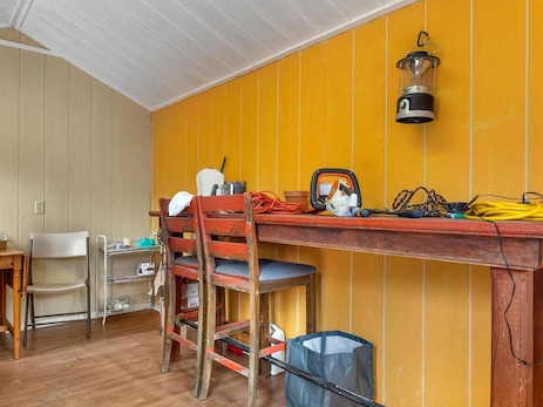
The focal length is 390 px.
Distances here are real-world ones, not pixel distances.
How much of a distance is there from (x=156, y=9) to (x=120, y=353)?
2172mm

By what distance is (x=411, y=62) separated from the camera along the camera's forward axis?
5.28 feet

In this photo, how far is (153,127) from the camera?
12.4 ft

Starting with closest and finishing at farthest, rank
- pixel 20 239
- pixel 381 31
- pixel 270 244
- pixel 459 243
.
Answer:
pixel 459 243
pixel 381 31
pixel 270 244
pixel 20 239

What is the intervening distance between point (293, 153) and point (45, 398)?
6.10 ft

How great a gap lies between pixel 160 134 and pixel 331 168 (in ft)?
7.39

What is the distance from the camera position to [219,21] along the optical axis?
2296 mm

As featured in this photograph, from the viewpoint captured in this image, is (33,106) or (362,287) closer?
(362,287)

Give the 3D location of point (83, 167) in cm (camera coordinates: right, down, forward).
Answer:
(-164, -31, 338)

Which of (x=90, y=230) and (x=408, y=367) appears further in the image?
(x=90, y=230)

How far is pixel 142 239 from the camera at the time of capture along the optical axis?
349 centimetres

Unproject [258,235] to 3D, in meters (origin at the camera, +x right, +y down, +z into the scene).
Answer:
(-0.06, 0.14, 1.71)

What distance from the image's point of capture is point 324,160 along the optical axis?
83.9 inches

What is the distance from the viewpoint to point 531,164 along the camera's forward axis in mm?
1437

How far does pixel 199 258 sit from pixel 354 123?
1020 millimetres

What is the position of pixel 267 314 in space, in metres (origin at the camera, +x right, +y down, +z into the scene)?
(-0.02, 0.65, 2.23)

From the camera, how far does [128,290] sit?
356 cm

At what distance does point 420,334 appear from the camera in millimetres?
1703

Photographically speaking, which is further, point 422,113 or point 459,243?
point 422,113

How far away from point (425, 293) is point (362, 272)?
317mm

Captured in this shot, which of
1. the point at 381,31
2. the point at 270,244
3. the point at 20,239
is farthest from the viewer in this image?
the point at 20,239

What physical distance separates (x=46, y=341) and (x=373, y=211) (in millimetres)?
2589

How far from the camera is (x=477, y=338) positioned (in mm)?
1540
